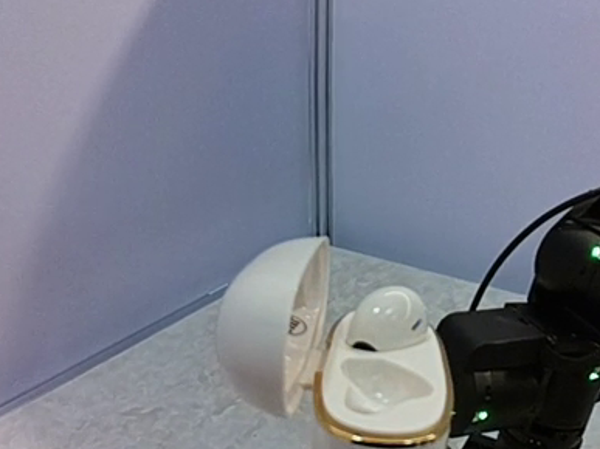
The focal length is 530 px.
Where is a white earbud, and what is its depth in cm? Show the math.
Pixel: (388, 321)
Edges: (352, 318), (427, 318)
Apparent size = 427 - 352 = 75 px
Physical size ~ 1.4 cm
Distance from the camera = focal length * physical size / apparent size = 530 * 1.4 / 75 = 9.9 cm
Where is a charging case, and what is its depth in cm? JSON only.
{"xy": [382, 401], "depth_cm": 7.5}
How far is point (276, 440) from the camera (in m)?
0.498
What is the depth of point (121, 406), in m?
0.523
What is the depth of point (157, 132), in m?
0.670
